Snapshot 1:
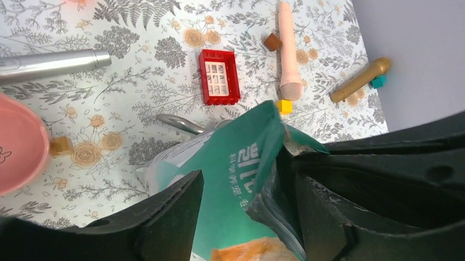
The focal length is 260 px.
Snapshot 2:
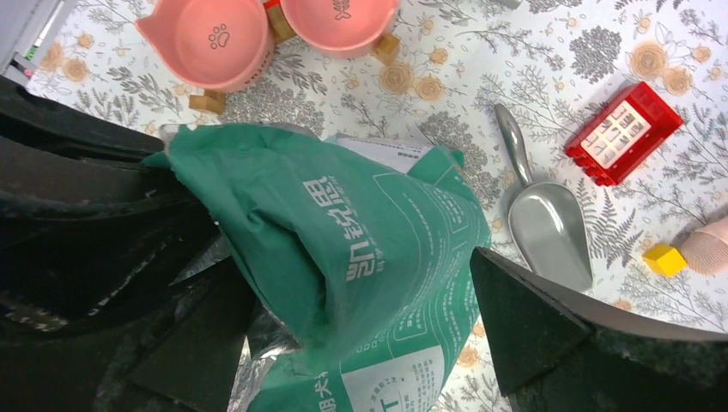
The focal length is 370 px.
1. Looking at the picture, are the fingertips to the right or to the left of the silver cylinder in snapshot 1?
right
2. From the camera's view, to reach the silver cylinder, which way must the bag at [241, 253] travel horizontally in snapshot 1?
left
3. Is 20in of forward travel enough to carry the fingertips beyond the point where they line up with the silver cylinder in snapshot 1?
yes
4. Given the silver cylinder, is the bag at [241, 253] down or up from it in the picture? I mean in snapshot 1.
down
